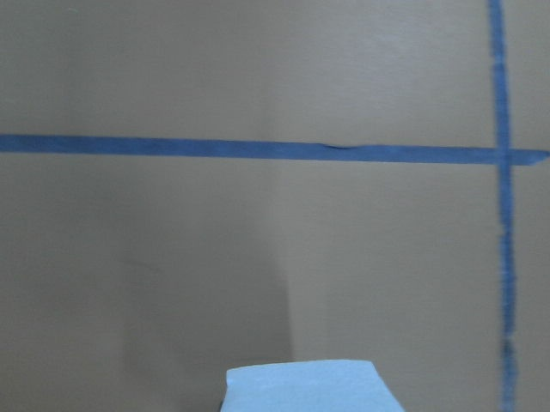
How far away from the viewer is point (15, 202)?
207mm

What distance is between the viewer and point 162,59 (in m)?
0.222

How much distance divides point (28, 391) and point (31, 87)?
15.8cm

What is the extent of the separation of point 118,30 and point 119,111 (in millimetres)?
46

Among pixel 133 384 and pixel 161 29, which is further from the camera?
pixel 161 29

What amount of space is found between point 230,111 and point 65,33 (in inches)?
3.93

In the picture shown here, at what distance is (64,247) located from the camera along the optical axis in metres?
0.207

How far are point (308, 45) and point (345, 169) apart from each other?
7.5 cm

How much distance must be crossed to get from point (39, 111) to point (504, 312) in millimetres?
279

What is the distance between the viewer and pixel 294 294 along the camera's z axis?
215 millimetres

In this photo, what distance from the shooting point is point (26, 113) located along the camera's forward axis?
21.2 centimetres

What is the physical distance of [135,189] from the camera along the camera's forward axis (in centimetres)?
21.3

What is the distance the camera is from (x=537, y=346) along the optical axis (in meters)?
0.226

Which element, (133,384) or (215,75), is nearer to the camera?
(133,384)

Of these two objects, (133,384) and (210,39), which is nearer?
(133,384)

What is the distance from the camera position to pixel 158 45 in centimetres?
22.2

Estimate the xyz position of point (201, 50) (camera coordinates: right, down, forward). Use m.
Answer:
(-0.041, -0.089, 0.224)

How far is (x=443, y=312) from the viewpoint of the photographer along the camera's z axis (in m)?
0.223

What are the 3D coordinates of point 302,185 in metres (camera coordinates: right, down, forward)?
(0.015, -0.012, 0.221)

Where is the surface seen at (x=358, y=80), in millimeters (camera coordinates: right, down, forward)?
(48, -74, 231)

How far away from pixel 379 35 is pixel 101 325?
0.222 metres
